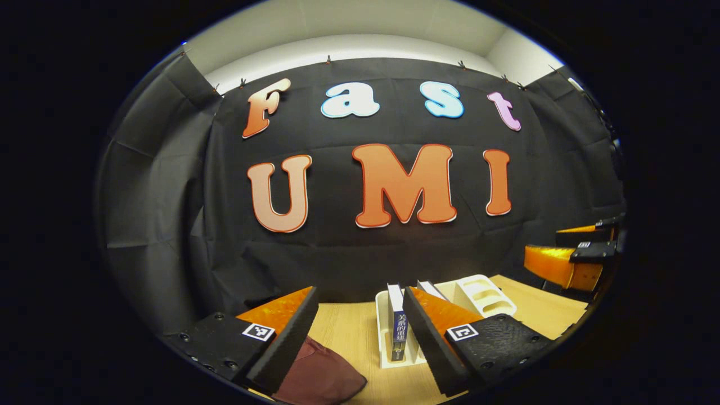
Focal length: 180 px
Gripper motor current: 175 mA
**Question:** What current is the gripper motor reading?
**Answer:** The gripper motor current reads 175 mA.

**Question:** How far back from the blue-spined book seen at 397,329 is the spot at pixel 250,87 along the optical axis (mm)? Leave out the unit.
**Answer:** 376

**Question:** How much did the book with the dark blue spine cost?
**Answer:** I can't tell the book's price from this photo.

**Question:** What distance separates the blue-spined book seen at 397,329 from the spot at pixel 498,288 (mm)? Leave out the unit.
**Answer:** 359

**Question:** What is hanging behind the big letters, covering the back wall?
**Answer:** A black cloth backdrop

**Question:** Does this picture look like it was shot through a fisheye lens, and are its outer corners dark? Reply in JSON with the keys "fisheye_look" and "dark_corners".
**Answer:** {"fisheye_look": true, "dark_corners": true}

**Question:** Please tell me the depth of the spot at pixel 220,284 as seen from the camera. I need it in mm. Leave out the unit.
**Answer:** 541

